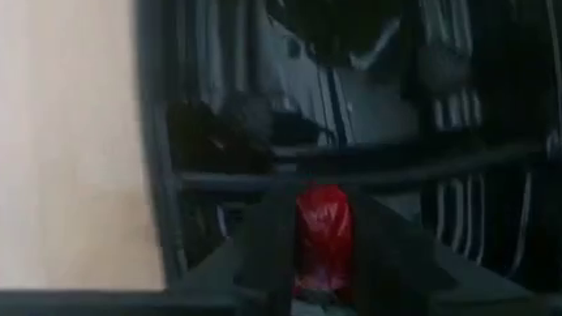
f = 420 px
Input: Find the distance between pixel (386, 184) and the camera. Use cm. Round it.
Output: 17 centimeters.
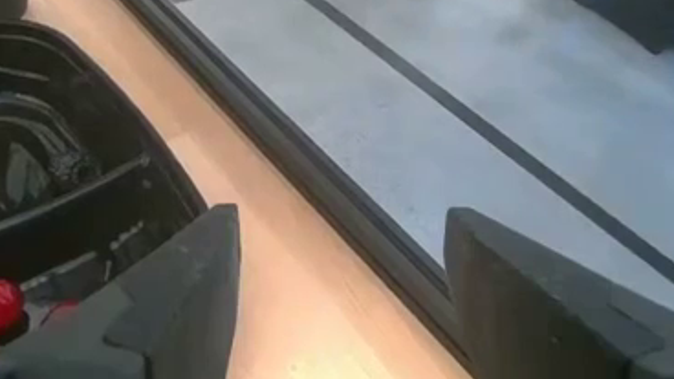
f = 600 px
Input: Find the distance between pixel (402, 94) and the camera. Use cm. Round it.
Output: 194 centimeters.
